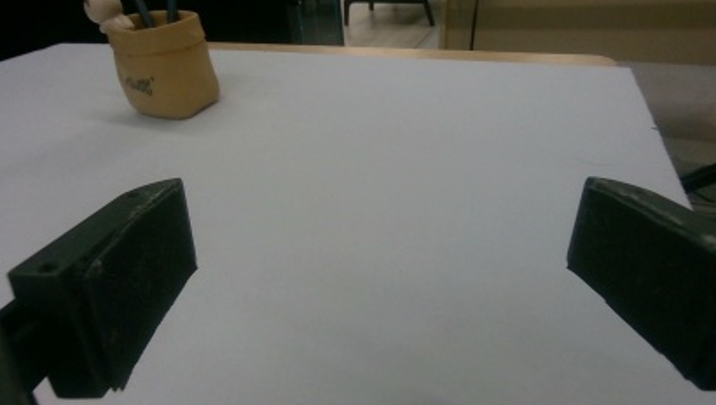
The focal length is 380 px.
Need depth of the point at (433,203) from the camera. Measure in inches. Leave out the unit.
8.5
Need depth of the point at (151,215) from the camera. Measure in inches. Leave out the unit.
2.8
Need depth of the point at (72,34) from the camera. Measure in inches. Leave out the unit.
48.6
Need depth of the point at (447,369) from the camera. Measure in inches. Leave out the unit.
5.4
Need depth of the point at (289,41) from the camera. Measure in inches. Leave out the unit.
62.6
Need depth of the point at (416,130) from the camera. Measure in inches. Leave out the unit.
11.3
